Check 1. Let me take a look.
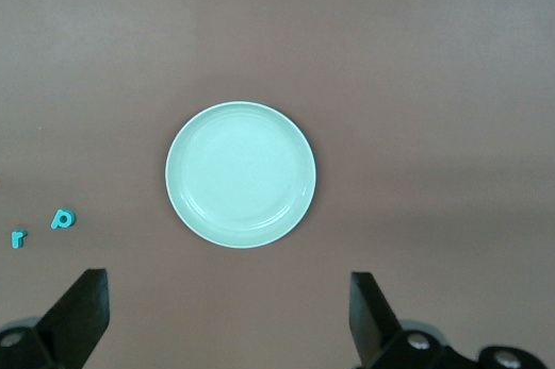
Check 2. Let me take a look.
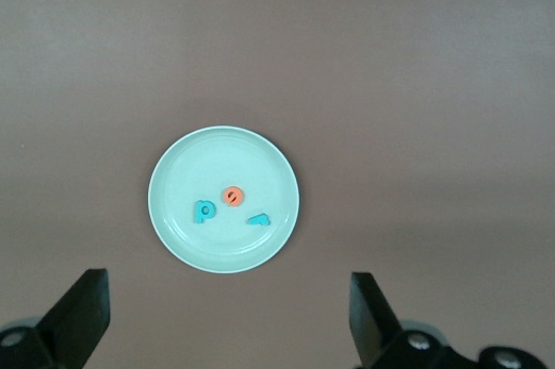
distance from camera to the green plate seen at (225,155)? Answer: 0.553 m.
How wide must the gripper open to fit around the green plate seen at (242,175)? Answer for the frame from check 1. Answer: 0.199 m.
